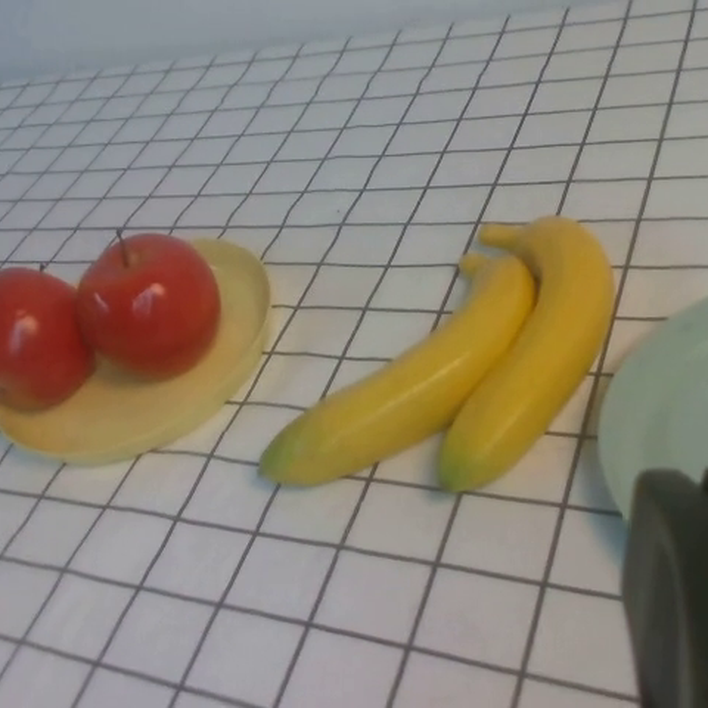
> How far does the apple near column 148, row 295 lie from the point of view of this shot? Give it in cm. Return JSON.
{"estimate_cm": 49.8}
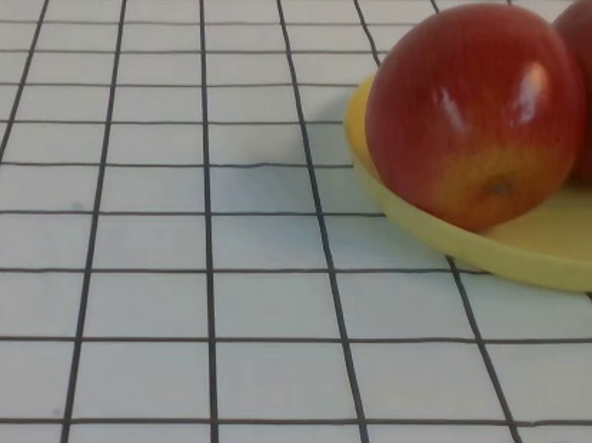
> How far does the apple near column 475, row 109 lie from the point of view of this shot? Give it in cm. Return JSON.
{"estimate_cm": 30.4}
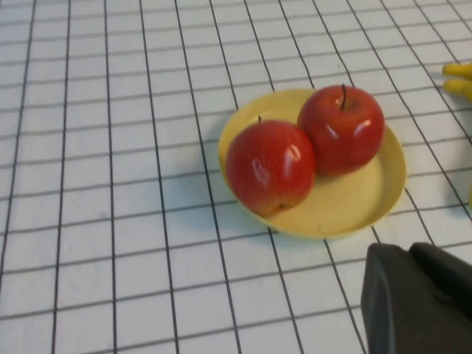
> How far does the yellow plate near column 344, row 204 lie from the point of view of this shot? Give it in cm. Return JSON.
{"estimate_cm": 42.5}
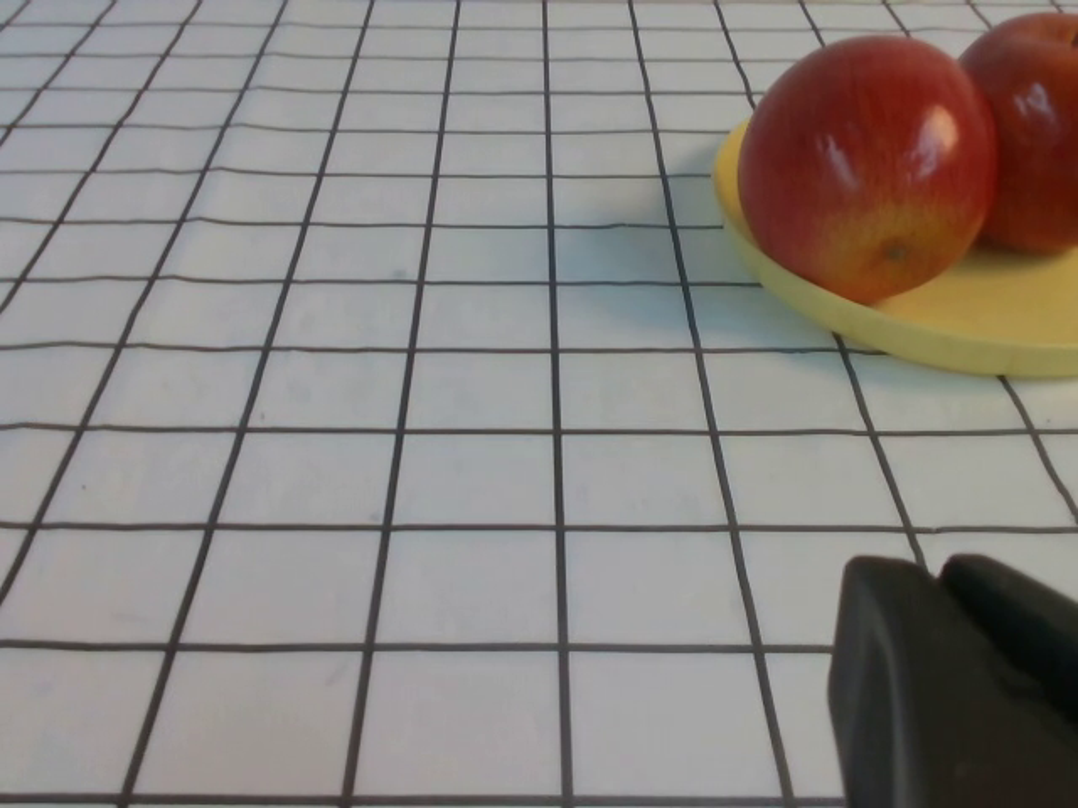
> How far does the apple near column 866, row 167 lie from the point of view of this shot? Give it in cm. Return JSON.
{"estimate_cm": 30.5}
